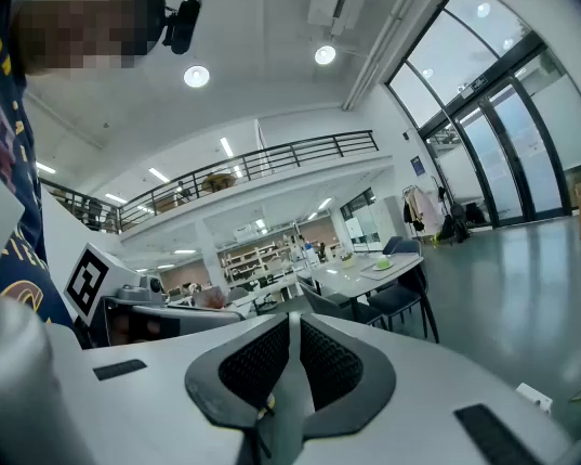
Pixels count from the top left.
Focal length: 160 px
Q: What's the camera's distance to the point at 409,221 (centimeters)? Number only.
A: 371.4
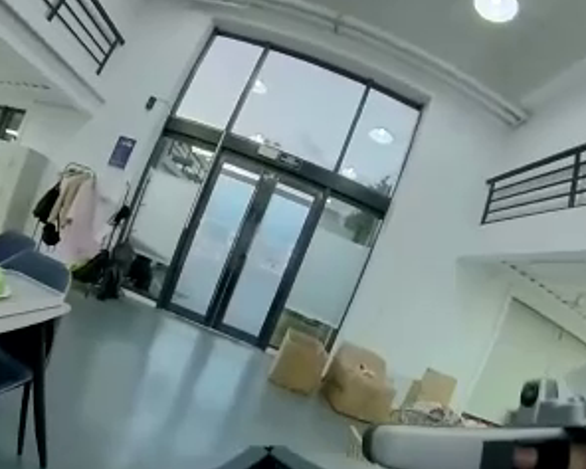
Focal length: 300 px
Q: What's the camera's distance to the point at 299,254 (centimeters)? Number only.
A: 432.6
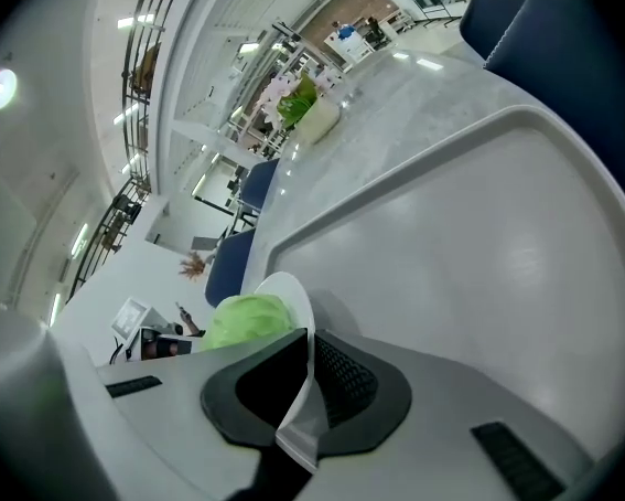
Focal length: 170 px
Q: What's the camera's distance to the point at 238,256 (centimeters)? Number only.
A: 63.9
